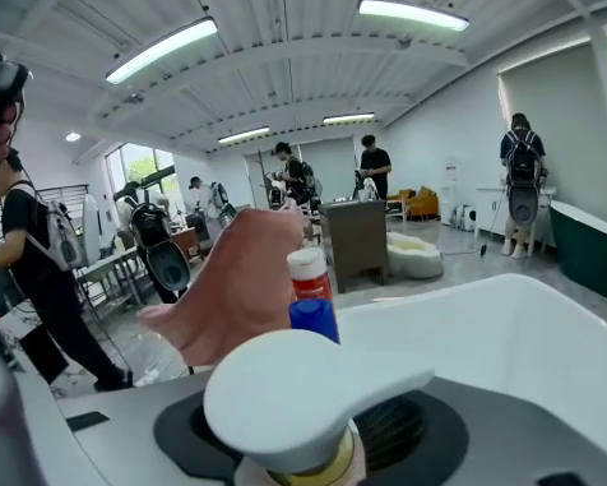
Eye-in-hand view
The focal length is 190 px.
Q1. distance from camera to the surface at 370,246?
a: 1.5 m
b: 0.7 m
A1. a

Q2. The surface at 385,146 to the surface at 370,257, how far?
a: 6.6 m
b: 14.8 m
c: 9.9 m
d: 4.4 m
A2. d

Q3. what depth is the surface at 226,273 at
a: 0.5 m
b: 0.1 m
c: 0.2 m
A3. a

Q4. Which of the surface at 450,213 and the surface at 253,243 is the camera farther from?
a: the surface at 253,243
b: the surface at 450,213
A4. b

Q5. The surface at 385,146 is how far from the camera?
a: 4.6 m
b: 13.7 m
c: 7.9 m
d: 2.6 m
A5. a

